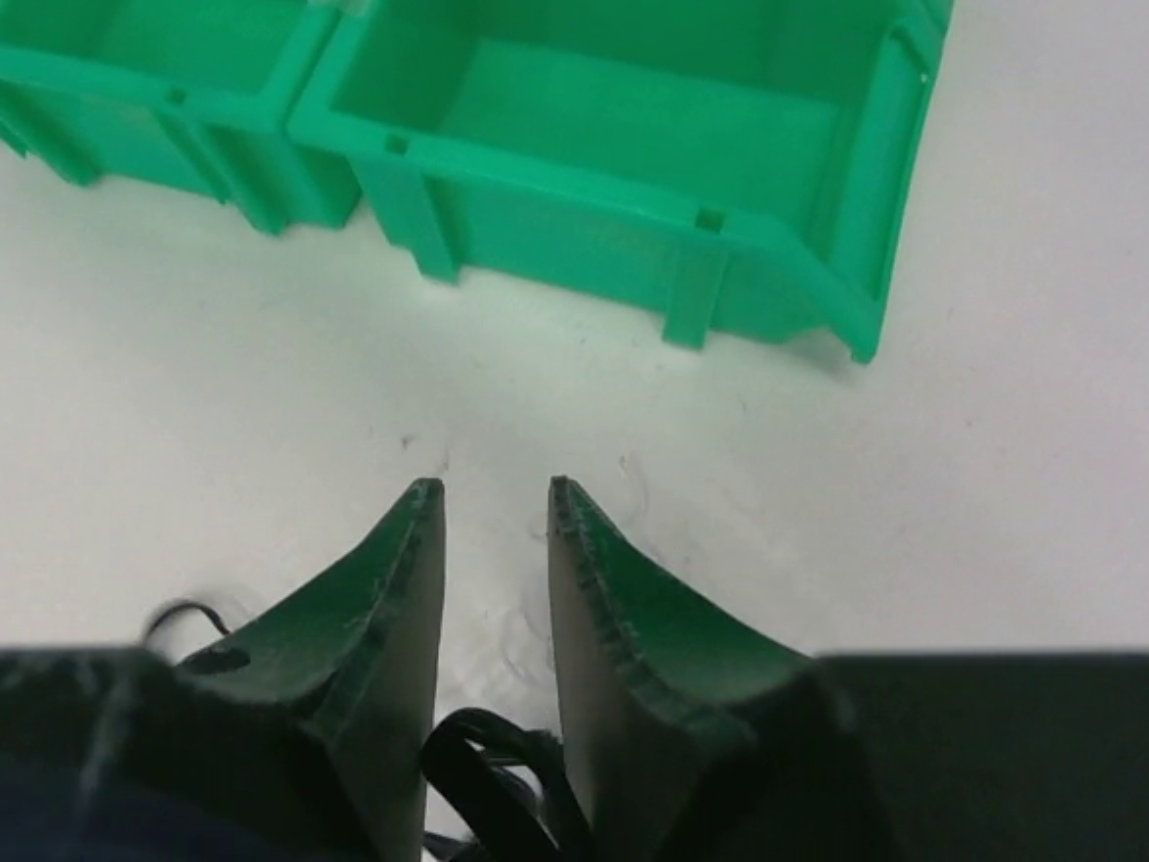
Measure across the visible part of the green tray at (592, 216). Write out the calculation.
True size: about 19.2 cm
Opposite edges: (304, 94), (917, 141)
Apparent size = sqrt((917 - 304)^2 + (141 - 94)^2) = 615 px
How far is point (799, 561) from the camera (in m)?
0.261
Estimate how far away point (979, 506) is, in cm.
26.1
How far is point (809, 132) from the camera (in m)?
0.310
